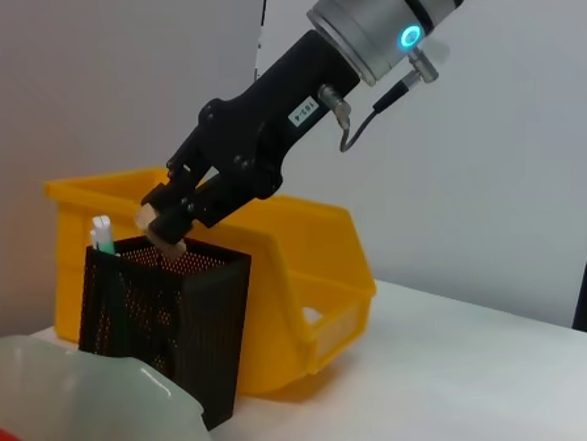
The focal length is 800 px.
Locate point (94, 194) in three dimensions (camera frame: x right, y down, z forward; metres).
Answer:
(-0.136, -0.018, 0.558)

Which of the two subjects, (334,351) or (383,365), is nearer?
(334,351)

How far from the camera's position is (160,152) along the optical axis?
779mm

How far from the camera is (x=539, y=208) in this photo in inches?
33.23

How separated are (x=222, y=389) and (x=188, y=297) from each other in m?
0.082

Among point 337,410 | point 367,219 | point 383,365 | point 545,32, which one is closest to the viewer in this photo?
point 337,410

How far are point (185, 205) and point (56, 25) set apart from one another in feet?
0.767

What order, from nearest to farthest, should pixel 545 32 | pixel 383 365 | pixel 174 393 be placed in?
1. pixel 174 393
2. pixel 383 365
3. pixel 545 32

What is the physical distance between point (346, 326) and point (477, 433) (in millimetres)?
119

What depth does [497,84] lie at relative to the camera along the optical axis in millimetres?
835

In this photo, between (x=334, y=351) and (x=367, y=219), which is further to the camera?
(x=367, y=219)

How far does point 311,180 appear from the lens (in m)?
0.917

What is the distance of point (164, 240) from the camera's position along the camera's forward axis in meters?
0.484

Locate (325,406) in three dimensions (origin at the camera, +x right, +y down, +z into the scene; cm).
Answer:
(2.2, 12.9, 55.2)

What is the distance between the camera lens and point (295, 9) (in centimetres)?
88.6

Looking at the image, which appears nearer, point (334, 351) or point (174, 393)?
point (174, 393)

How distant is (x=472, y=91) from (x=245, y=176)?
0.468 m

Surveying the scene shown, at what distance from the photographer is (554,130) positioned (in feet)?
2.710

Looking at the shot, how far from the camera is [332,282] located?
0.634 m

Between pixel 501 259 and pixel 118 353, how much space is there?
516mm

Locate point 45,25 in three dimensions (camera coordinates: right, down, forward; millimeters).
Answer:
(-184, -145, 610)

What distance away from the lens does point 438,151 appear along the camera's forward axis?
86.7cm

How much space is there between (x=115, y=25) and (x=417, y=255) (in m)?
0.411
